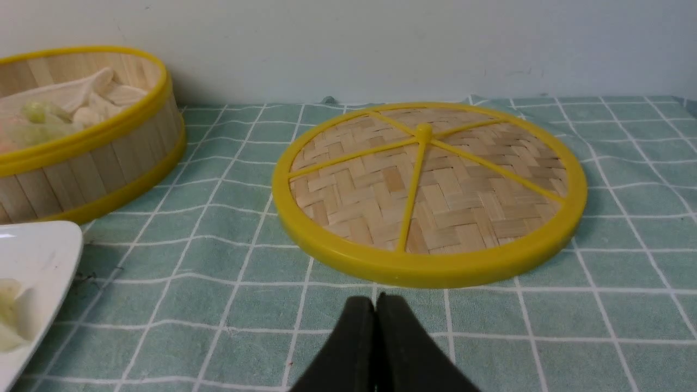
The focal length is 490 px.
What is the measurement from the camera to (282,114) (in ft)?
1.809

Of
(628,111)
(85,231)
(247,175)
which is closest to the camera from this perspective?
(85,231)

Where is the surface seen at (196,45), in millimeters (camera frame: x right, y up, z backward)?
(-178, 175, -544)

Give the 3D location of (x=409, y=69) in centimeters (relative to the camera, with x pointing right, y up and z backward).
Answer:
(5.6, 15.0, -54.6)

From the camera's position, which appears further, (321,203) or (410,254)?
(321,203)

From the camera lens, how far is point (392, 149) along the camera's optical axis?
41.3 cm

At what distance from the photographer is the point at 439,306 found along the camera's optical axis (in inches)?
12.26

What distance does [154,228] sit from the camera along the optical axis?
0.394 metres

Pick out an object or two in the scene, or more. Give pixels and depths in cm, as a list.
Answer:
- basket [92,163]: 39.1 cm

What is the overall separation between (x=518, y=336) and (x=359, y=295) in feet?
0.329

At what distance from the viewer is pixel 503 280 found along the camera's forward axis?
0.326 meters

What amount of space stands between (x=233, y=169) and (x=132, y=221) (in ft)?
0.327

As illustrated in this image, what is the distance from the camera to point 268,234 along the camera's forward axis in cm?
38.0

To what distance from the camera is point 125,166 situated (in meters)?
0.415

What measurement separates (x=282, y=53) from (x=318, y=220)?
260 mm

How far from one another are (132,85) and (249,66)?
0.132 metres

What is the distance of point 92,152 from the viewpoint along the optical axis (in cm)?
38.8

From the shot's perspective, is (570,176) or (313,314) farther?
(570,176)
